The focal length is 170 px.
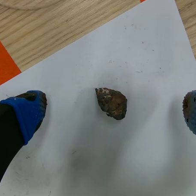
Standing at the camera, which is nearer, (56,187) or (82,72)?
(82,72)

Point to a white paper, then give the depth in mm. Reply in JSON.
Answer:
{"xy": [142, 52], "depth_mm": 125}

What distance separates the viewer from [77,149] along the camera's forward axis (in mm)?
141

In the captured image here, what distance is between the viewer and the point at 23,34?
11.6 centimetres

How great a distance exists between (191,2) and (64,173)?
0.547 ft

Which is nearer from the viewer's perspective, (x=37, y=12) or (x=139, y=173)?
(x=37, y=12)

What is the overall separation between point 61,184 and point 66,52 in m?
0.113

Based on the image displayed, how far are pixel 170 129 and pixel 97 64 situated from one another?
8.3cm

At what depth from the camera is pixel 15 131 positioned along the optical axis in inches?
3.35

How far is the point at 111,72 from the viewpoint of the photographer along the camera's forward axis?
0.127 metres

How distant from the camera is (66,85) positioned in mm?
127

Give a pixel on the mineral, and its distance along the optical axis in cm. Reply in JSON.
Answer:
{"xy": [111, 102], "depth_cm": 10.8}

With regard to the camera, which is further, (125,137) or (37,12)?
(125,137)

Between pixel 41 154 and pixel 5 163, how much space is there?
6.3 centimetres

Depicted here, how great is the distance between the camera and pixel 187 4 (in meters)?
0.118

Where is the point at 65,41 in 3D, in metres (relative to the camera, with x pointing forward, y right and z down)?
(0.119, -0.023, -0.040)

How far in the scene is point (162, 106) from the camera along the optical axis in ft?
0.449

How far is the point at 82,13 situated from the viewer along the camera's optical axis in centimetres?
11.5

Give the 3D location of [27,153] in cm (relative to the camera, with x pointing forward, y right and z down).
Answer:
(13.9, -5.8, 4.6)
